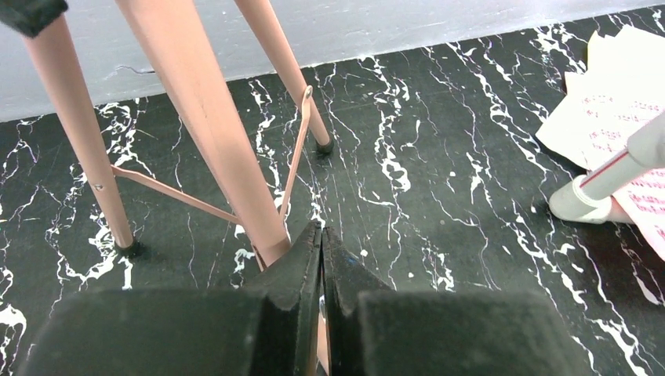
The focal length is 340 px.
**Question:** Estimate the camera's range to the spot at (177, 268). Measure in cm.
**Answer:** It's about 32.2 centimeters away.

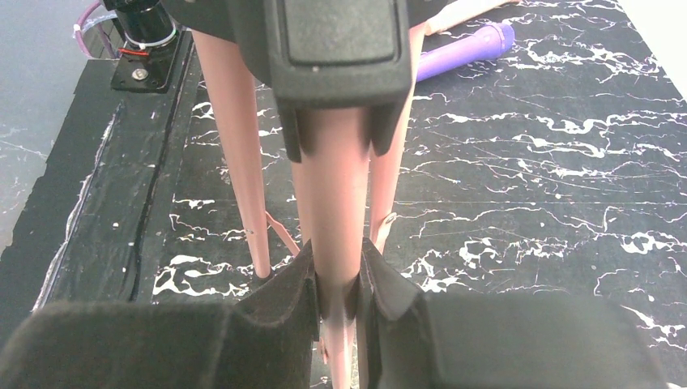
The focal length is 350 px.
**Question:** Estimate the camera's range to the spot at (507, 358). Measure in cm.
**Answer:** It's about 3.3 centimeters away.

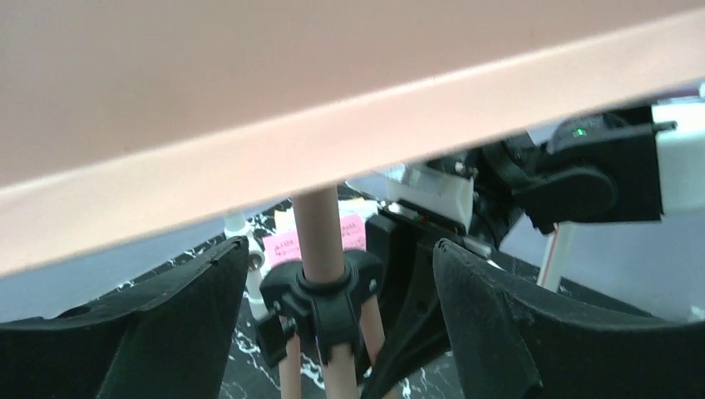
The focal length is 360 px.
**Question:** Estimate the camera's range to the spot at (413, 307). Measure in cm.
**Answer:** It's about 21.8 centimeters away.

